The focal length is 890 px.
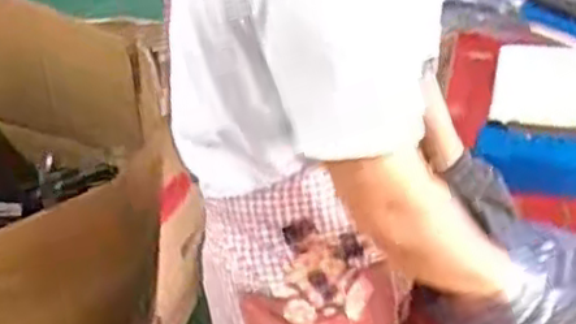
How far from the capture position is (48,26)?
151.0 cm

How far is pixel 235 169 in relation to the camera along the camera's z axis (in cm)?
89.5

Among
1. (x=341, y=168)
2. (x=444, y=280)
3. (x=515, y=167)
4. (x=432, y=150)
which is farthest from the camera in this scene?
(x=515, y=167)

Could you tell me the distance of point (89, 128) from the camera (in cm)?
166.1

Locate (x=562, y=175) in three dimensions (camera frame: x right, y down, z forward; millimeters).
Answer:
(384, 18, 1230)

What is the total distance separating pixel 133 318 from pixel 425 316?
16.07 inches

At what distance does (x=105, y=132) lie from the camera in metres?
1.661

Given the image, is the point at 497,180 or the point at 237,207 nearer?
the point at 237,207

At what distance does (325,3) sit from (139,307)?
2.045 ft

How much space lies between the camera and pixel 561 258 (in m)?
0.940

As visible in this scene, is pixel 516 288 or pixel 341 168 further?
pixel 516 288

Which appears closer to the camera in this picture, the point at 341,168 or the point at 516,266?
the point at 341,168

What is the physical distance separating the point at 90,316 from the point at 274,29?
1.911 feet

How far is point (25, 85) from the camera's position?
1.626 metres

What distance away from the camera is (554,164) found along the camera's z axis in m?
1.234

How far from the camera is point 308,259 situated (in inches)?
35.99

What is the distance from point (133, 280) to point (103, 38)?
0.527m

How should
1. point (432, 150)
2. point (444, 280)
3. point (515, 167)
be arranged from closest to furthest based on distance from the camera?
point (444, 280), point (432, 150), point (515, 167)

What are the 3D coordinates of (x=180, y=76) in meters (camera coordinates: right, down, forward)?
(-0.106, -0.085, 0.895)

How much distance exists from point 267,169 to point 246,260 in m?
0.123

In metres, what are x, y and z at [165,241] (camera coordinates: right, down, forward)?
(-0.270, 0.176, 1.996)

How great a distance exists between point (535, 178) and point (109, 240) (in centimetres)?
58.4

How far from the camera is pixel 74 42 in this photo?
1.517m
